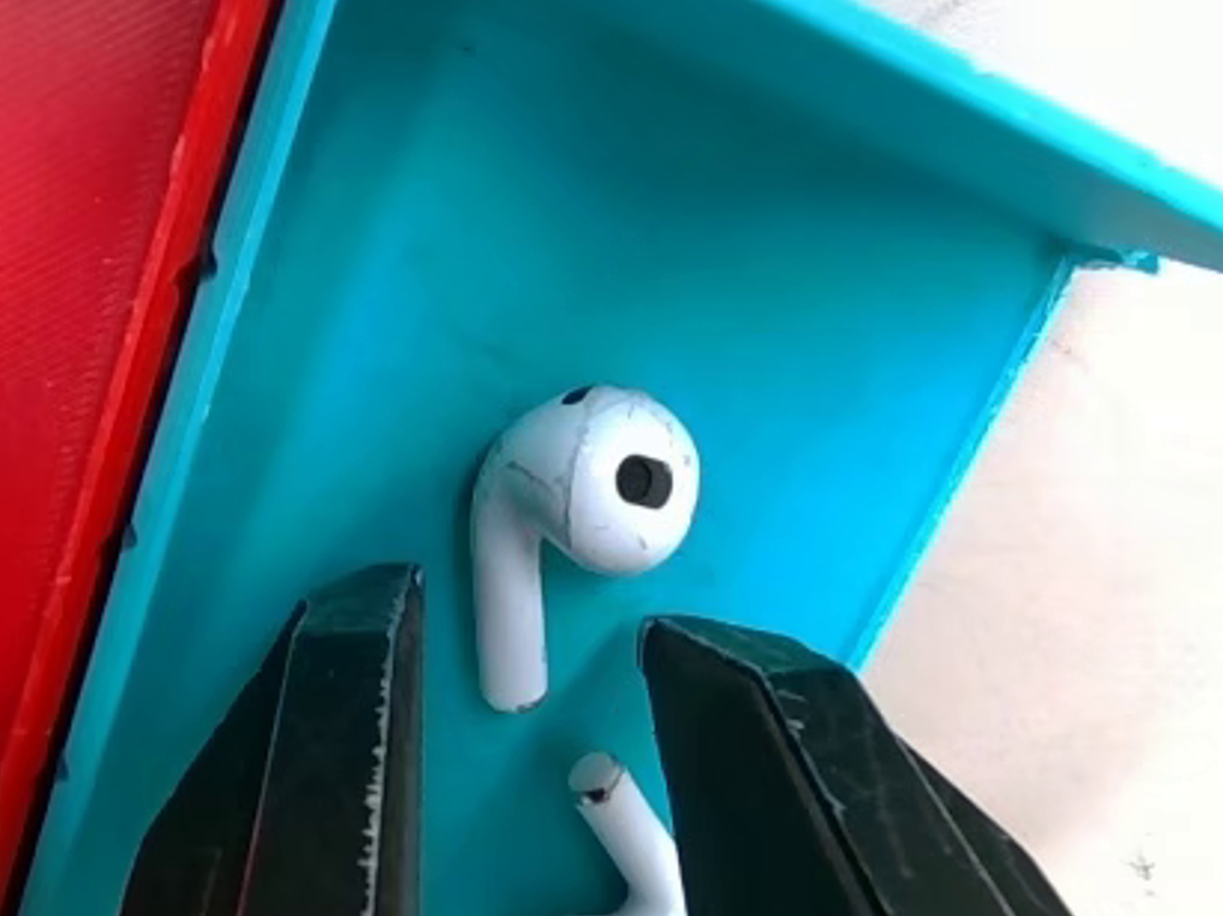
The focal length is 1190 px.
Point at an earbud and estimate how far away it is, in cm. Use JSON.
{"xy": [599, 468], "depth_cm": 9.1}
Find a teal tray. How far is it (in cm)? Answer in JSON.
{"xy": [566, 147], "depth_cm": 9.2}
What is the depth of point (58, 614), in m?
0.09
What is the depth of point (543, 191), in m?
0.09
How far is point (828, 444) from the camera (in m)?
0.10
